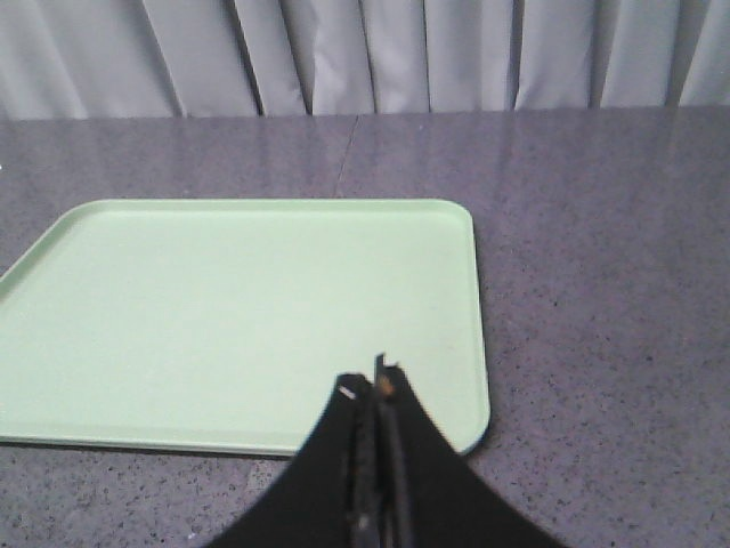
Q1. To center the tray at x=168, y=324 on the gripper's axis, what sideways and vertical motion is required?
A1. Left: 5.7in, down: 4.5in.

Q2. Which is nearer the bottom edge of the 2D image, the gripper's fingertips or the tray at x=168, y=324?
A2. The gripper's fingertips.

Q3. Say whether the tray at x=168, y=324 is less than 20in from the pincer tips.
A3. Yes.

